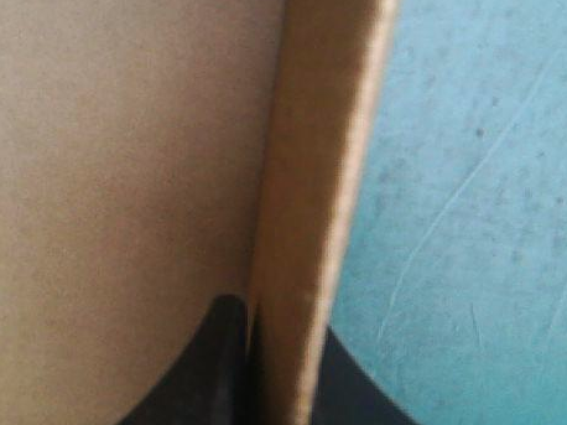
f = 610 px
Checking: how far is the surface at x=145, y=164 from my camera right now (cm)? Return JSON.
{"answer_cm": 16.7}
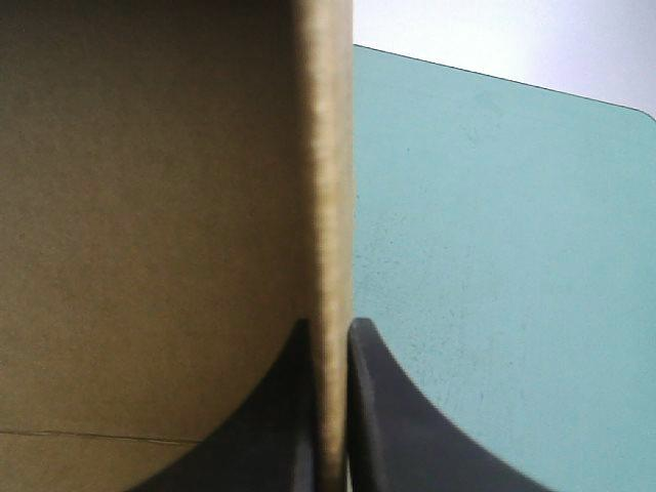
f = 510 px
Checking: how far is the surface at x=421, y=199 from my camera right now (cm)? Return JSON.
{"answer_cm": 55.1}
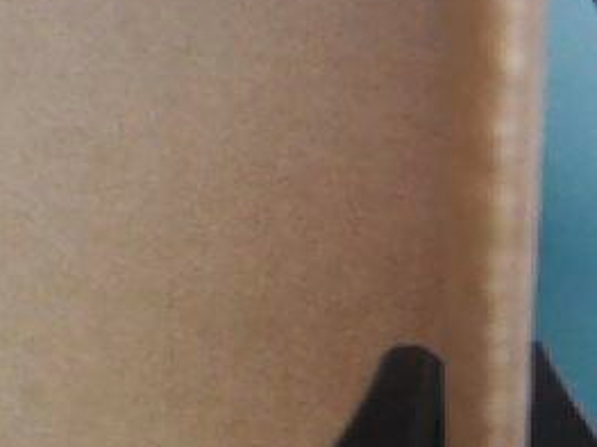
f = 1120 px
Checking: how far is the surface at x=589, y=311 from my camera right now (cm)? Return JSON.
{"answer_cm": 18.1}
